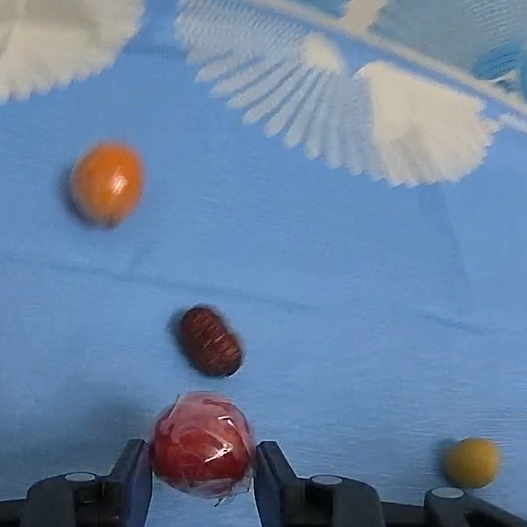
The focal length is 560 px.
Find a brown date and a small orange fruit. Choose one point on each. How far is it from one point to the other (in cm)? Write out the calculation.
Brown date: pixel (211, 347), depth ≈ 24.5 cm
Small orange fruit: pixel (108, 176), depth ≈ 26.4 cm
Gap across the image ≈ 9.7 cm
Depth gap = 26.4 - 24.5 = 1.9 cm
Distance = √(gap across the image² + depth gap²) = √(9.7² + 1.9²) = 9.9 cm
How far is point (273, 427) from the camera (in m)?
0.25
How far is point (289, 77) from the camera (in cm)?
38.9
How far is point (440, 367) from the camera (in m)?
0.29
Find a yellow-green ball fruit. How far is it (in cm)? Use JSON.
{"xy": [473, 462], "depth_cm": 24.5}
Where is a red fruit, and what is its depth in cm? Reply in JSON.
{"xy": [203, 448], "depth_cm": 14.5}
